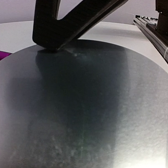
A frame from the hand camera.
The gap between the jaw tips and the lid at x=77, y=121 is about 60 mm.
